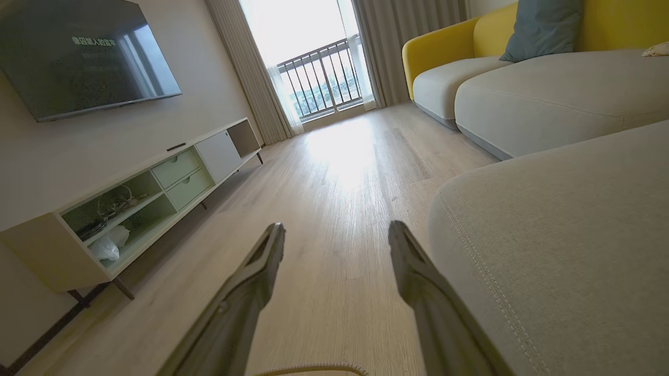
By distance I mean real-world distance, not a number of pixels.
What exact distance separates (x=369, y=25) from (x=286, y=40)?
107.5 cm

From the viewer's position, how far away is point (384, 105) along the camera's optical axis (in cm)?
337.8

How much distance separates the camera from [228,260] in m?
1.210

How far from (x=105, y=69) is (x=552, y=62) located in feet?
7.679

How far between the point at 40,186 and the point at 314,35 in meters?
3.080

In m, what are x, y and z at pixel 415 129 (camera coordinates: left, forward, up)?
(-0.643, 2.041, 0.464)

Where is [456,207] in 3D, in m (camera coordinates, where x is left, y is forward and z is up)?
(-0.206, 0.435, -0.032)

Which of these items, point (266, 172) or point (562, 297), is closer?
point (562, 297)

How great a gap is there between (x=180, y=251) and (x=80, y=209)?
1.655 feet

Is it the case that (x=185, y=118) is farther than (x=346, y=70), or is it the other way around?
(x=346, y=70)

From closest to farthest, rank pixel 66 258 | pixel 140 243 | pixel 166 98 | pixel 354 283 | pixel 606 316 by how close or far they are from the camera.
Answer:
pixel 606 316
pixel 354 283
pixel 66 258
pixel 140 243
pixel 166 98

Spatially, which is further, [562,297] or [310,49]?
[310,49]

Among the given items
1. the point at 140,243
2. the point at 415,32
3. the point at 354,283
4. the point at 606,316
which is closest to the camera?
the point at 606,316

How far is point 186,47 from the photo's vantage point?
97.34 inches

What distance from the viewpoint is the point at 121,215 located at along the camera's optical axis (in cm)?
125.1

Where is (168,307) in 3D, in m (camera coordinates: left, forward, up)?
(0.673, 1.042, -0.487)

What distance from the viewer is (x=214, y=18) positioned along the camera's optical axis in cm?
305.4

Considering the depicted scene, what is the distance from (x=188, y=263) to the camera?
1.306m

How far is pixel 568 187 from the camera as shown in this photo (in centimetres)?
35.0

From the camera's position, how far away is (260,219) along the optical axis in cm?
150.1

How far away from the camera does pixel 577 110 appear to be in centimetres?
64.1

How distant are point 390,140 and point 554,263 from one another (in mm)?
1808

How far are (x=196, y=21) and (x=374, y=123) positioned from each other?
2.205 m
